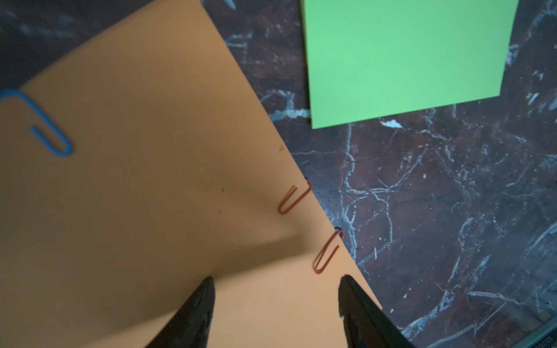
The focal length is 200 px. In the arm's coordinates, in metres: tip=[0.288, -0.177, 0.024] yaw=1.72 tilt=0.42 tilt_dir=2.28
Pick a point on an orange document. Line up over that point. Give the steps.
Orange document: at (140, 215)
Going straight down, the gripper lands at: (272, 270)
Gap right in the picture: about -0.054 m
Gap up in the picture: about 0.038 m
Picture right, in the arm's axes = (cos(yaw), sin(yaw)) = (cos(1.72), sin(1.72)) = (-0.149, 0.989)
Picture up, in the arm's axes = (-sin(yaw), cos(yaw)) = (-0.989, -0.149)
Move = gap right * picture right + gap up * picture up = -0.054 * (-0.149, 0.989) + 0.038 * (-0.989, -0.149) = (-0.030, -0.059) m
New position = tip + move = (0.288, -0.177) + (-0.030, -0.059) = (0.258, -0.236) m
Length of the move = sqrt((-0.030)^2 + (-0.059)^2) = 0.066 m
Lined up before the move (within 0.02 m)? 0.066 >= 0.02, so no
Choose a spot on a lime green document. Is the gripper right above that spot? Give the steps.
Lime green document: at (403, 56)
Going straight down, the gripper lands at: (272, 270)
Gap right in the picture: about 0.073 m
Gap up in the picture: about 0.103 m
Picture right, in the arm's axes = (cos(yaw), sin(yaw)) = (cos(1.72), sin(1.72)) = (-0.149, 0.989)
Picture up, in the arm's axes = (-sin(yaw), cos(yaw)) = (-0.989, -0.149)
Move = gap right * picture right + gap up * picture up = 0.073 * (-0.149, 0.989) + 0.103 * (-0.989, -0.149) = (-0.113, 0.057) m
New position = tip + move = (0.288, -0.177) + (-0.113, 0.057) = (0.175, -0.120) m
Length of the move = sqrt((-0.113)^2 + 0.057^2) = 0.127 m
Lined up (within 0.02 m)? 0.127 >= 0.02, so no
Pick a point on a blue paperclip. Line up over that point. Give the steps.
Blue paperclip: at (59, 152)
Going straight down, the gripper lands at: (272, 270)
Gap right in the picture: about -0.074 m
Gap up in the picture: about 0.063 m
Picture right, in the arm's axes = (cos(yaw), sin(yaw)) = (cos(1.72), sin(1.72)) = (-0.149, 0.989)
Picture up, in the arm's axes = (-sin(yaw), cos(yaw)) = (-0.989, -0.149)
Move = gap right * picture right + gap up * picture up = -0.074 * (-0.149, 0.989) + 0.063 * (-0.989, -0.149) = (-0.051, -0.083) m
New position = tip + move = (0.288, -0.177) + (-0.051, -0.083) = (0.237, -0.260) m
Length of the move = sqrt((-0.051)^2 + (-0.083)^2) = 0.097 m
Lined up before the move (within 0.02 m)? 0.097 >= 0.02, so no
